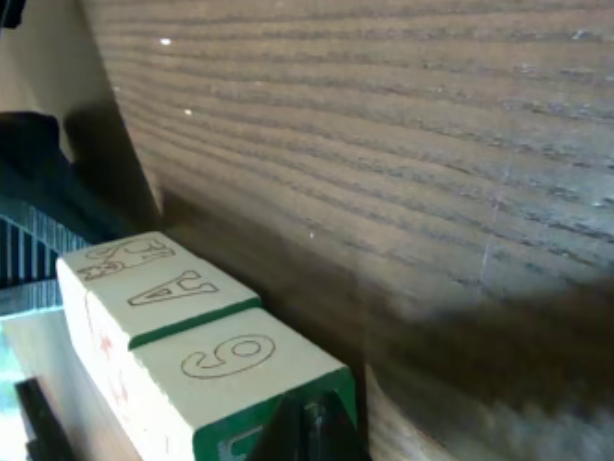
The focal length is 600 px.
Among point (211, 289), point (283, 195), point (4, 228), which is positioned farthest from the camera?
point (4, 228)

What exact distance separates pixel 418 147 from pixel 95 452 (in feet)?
1.241

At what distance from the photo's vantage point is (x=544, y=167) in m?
0.064

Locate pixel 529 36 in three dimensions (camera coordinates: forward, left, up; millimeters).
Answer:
(61, -23, 20)

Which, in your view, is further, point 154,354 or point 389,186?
point 154,354

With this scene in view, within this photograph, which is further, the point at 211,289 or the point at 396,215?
the point at 211,289

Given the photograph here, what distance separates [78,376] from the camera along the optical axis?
361mm

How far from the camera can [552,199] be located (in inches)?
2.52

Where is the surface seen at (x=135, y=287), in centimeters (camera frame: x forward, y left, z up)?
(13.5, 3.9, -1.3)

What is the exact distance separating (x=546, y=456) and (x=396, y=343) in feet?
0.087

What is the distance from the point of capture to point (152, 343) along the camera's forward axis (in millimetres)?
116

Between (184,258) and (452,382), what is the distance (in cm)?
8.2

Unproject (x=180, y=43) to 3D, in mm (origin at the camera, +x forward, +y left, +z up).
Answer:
(130, 28, 41)

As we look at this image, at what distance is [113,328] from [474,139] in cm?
8.4

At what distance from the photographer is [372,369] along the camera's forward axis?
0.100 metres

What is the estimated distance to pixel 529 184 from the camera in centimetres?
6.6

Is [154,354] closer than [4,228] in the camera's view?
Yes

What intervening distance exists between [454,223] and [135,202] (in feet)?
0.423

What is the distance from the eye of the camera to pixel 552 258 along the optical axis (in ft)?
0.216

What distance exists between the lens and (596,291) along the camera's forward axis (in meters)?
0.062

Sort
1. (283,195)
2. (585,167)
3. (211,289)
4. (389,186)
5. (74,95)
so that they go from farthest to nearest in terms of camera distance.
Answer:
1. (74,95)
2. (211,289)
3. (283,195)
4. (389,186)
5. (585,167)

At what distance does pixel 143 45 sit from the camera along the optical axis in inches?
5.82

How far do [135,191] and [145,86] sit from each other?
1.53 inches
